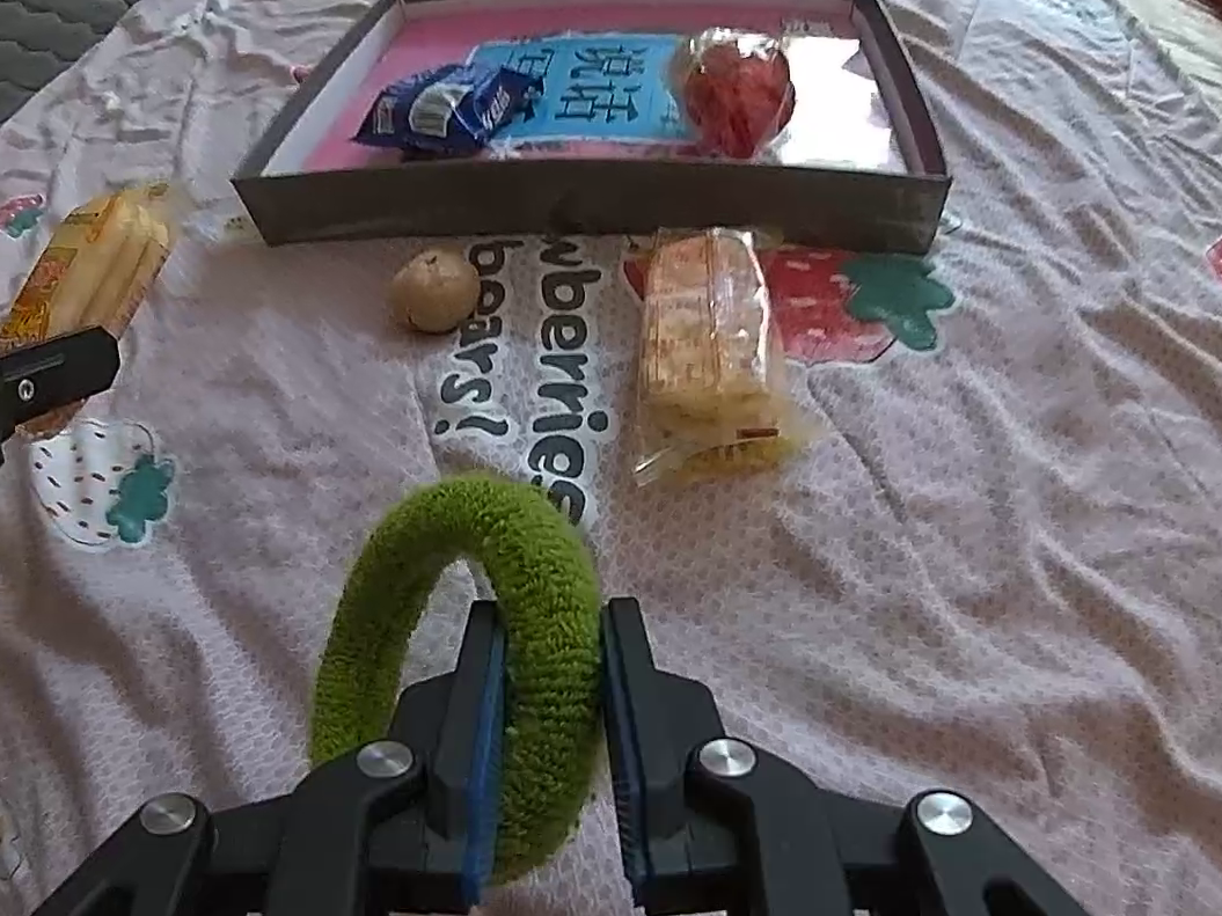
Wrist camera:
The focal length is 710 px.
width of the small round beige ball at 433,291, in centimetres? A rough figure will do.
3 centimetres
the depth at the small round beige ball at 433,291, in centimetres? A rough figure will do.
25 centimetres
